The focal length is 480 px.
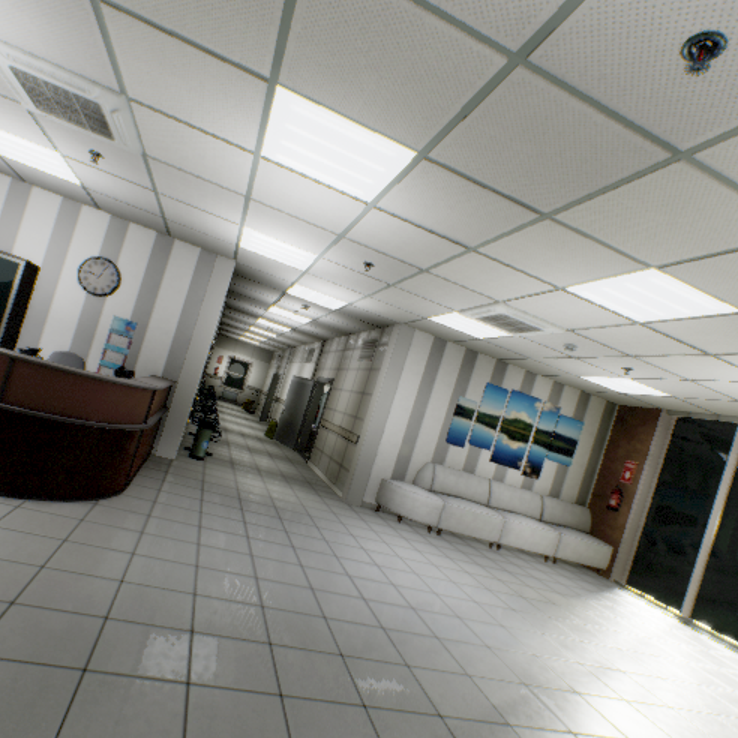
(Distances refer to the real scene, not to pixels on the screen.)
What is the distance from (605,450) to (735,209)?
8046 millimetres

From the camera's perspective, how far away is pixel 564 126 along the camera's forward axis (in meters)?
2.61

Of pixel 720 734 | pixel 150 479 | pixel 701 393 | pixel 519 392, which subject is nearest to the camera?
pixel 720 734

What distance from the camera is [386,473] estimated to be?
851 cm

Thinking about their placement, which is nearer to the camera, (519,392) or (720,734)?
(720,734)

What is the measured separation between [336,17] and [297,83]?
606 mm

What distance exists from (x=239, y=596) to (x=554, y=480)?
7751mm

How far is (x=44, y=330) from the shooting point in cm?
681

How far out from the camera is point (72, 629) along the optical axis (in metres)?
2.42

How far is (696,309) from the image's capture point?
14.3 ft

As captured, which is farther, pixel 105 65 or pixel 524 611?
pixel 524 611

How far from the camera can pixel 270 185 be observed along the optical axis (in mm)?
4375

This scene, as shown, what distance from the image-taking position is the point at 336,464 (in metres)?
9.44

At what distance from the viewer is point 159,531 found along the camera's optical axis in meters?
4.19

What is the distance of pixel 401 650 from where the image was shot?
342 cm

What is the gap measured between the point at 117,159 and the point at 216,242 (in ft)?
6.74

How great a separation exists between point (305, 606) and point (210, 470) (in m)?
4.31

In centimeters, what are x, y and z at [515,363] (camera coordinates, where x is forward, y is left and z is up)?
(905, -266, 6)

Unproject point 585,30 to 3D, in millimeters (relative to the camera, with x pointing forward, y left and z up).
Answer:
(2055, -842, 1317)

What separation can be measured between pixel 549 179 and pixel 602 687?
3986mm

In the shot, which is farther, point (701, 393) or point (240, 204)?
point (701, 393)

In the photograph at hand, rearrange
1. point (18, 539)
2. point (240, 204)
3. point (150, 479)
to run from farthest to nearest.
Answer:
point (150, 479) → point (240, 204) → point (18, 539)

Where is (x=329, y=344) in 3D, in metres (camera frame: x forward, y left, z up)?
(13.52, 1.16, 0.64)
